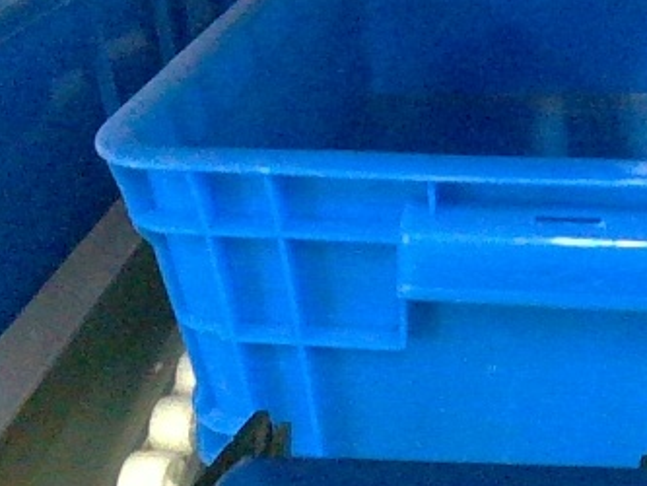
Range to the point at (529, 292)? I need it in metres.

around 0.233 metres

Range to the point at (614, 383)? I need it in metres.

around 0.269 metres

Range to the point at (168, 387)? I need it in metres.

around 0.428 metres

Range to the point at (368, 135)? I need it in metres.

around 0.616 metres

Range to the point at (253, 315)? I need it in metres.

around 0.288 metres

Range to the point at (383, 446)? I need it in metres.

around 0.316 metres

